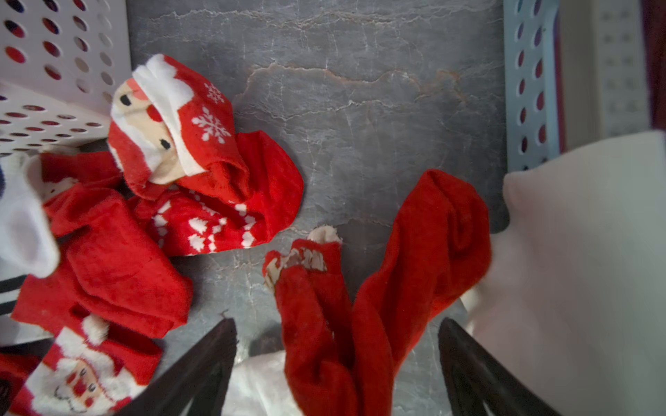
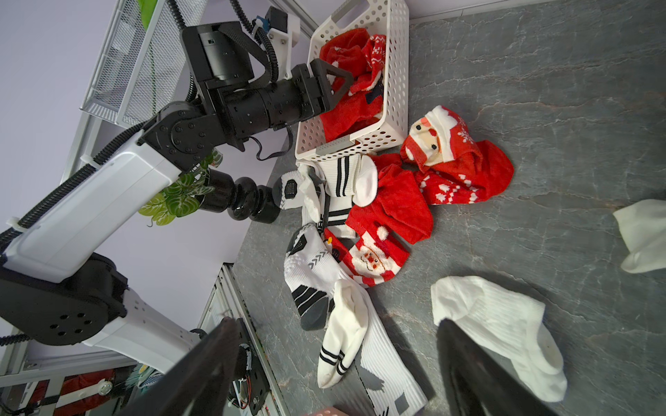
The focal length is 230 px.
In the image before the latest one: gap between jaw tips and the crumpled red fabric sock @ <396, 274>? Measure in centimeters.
Looks like 4.1 centimetres.
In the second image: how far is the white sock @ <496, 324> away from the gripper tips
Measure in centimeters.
About 23.5 centimetres.
